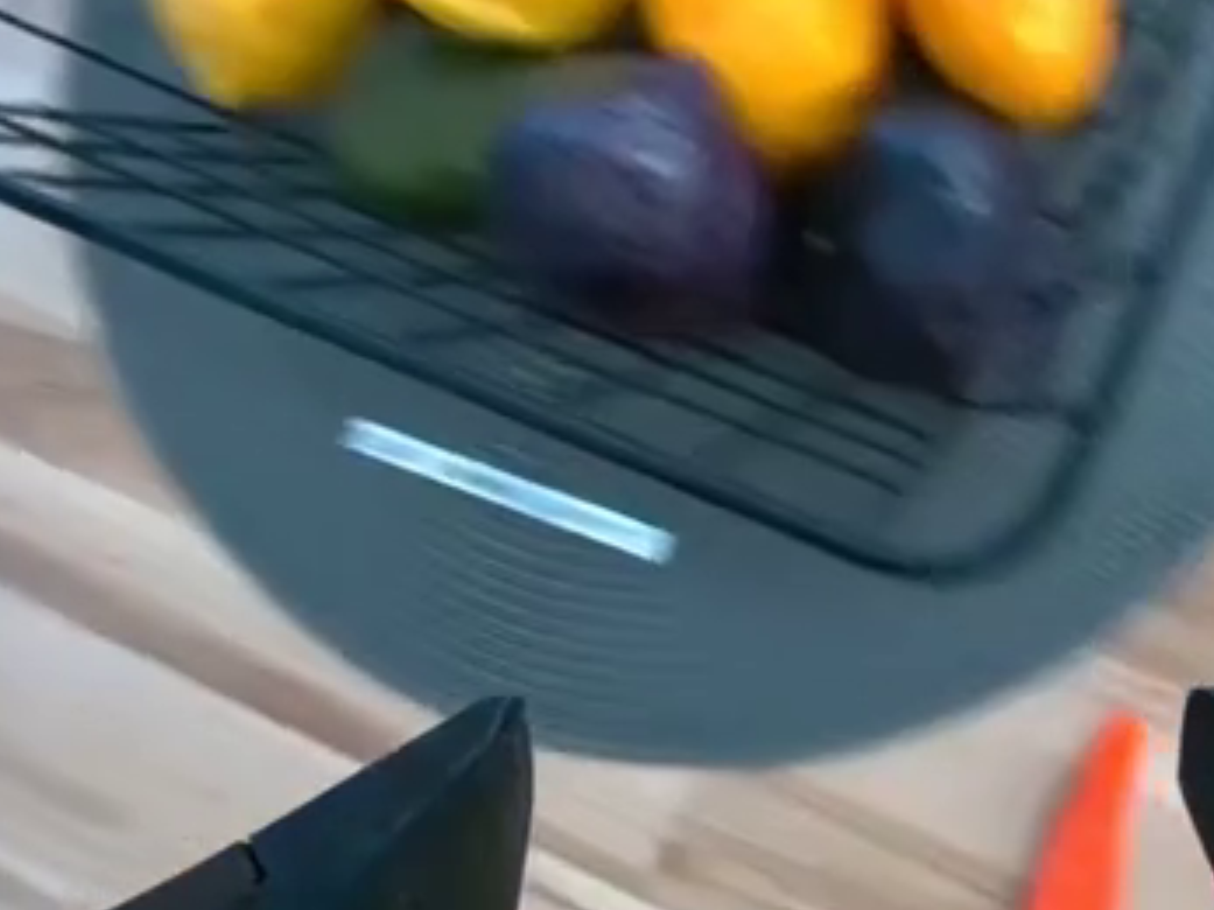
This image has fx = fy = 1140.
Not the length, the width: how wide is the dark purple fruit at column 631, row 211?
5.7 cm.
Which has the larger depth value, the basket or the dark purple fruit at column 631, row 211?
The basket.
